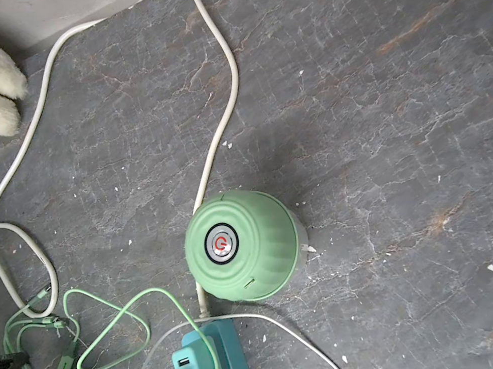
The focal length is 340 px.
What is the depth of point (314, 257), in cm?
34.2
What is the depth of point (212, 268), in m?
0.252
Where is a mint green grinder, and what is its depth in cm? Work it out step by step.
Pixel: (246, 238)
Opposite edges: (246, 191), (246, 300)
Apparent size = 300 − 191 = 109 px
Physical size ≈ 7.8 cm
Depth = focal length × physical size ÷ apparent size = 340 × 7.8 ÷ 109 = 24.3 cm
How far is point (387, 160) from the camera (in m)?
0.322
